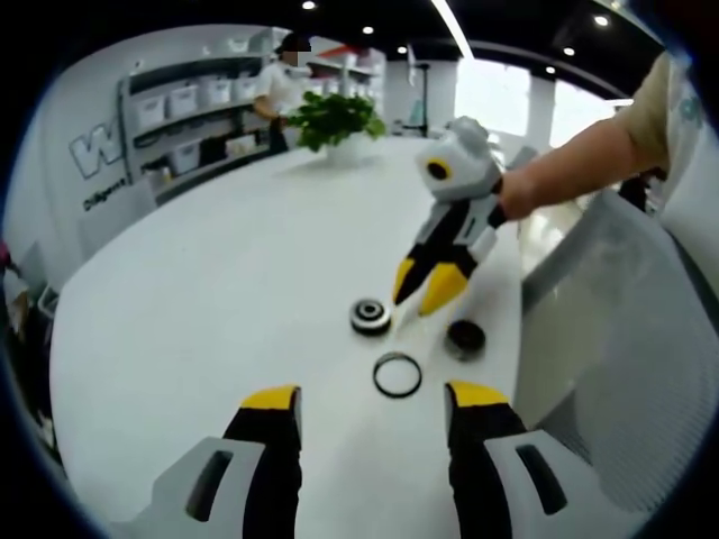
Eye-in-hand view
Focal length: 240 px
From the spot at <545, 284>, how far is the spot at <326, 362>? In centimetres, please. 30.4 cm.
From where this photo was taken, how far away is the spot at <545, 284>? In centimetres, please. 27.0 cm.
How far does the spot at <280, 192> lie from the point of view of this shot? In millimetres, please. 602 mm.
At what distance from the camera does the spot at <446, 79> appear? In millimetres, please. 3403 mm.
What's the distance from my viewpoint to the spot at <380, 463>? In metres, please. 0.141 m.
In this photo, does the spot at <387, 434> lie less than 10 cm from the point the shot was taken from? Nope.
